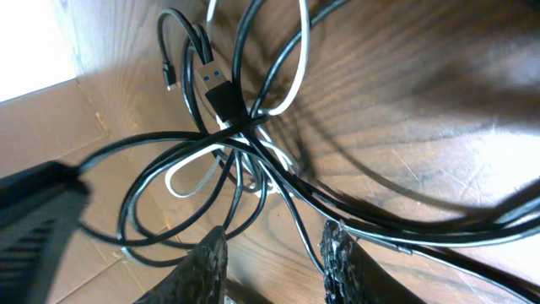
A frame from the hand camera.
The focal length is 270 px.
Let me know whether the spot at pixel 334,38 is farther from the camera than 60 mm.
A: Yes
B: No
A
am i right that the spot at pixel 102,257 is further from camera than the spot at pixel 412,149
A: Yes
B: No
A
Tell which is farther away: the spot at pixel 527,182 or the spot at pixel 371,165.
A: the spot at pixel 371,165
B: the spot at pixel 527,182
A
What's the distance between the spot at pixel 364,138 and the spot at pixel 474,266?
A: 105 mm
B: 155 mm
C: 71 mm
C
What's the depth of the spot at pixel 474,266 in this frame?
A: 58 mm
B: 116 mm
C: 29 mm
B
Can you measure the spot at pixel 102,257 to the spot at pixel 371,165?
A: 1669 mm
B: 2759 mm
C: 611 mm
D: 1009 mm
D
